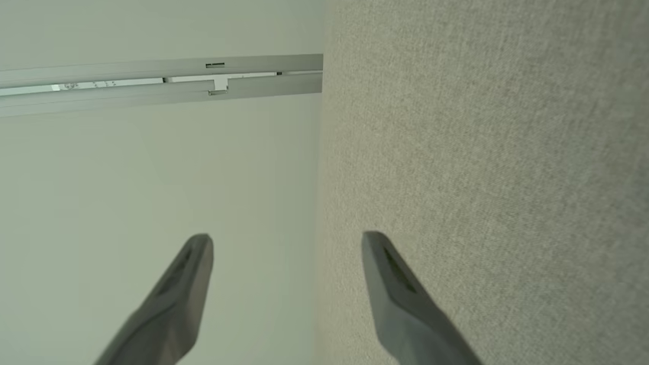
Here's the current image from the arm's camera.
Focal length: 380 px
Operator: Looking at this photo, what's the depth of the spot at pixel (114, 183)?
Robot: ~75.2 centimeters.
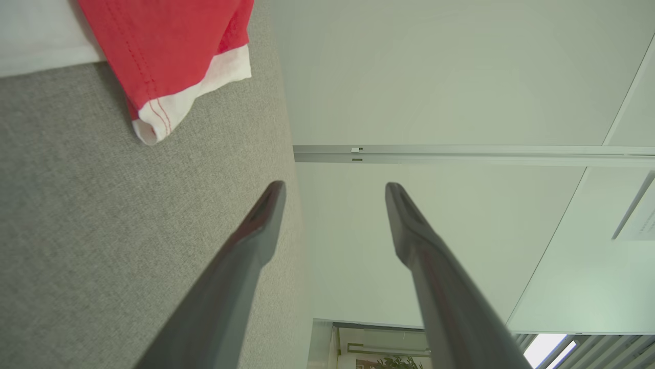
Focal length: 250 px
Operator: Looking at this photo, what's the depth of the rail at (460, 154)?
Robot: ~78.8 centimeters.
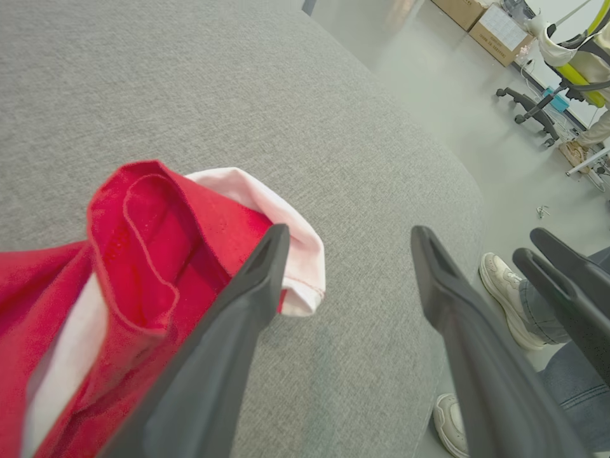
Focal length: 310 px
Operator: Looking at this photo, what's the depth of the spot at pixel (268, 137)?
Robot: ~22.4 centimeters.
